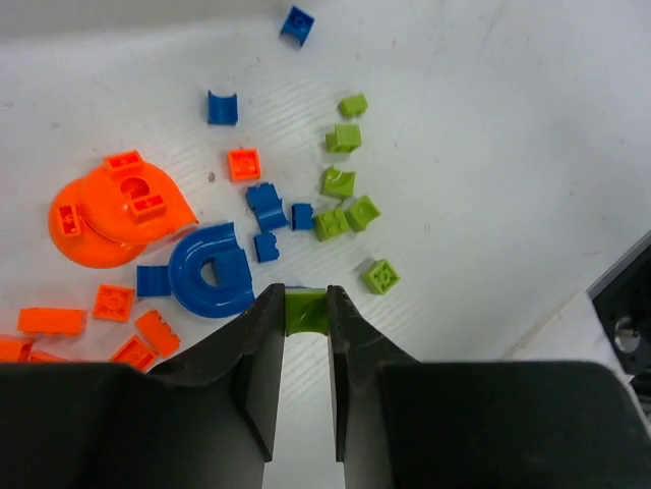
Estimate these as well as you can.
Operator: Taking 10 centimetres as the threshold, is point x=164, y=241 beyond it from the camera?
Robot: Yes.
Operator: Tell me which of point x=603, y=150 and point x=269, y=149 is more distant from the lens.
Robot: Point x=603, y=150.
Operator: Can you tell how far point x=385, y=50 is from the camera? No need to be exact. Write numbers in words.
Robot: Twenty-seven centimetres.
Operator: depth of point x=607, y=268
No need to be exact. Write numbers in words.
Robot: Thirty-four centimetres.
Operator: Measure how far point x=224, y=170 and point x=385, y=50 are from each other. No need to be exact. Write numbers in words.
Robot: Fourteen centimetres.
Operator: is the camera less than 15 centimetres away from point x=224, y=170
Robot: No.
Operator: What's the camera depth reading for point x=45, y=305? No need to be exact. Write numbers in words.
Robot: Nineteen centimetres.
